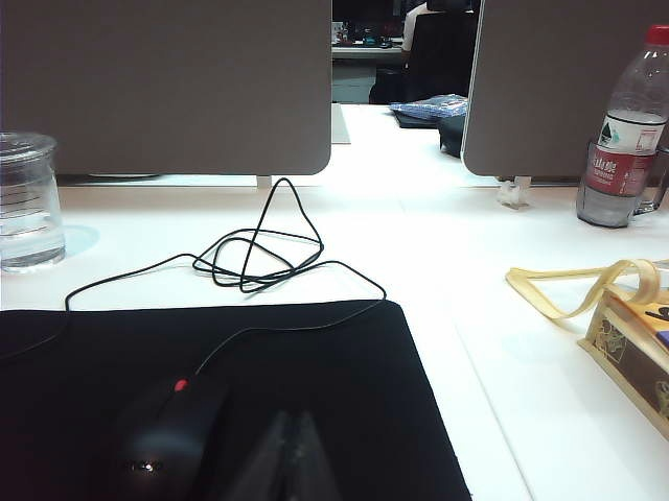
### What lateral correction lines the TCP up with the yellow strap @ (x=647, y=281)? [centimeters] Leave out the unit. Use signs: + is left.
-22.1

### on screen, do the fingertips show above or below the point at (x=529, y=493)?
above

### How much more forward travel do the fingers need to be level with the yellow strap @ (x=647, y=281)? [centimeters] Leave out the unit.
21.7

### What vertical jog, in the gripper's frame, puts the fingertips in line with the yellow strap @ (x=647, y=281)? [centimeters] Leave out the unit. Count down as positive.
11.3

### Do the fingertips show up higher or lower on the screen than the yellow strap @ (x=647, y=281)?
lower

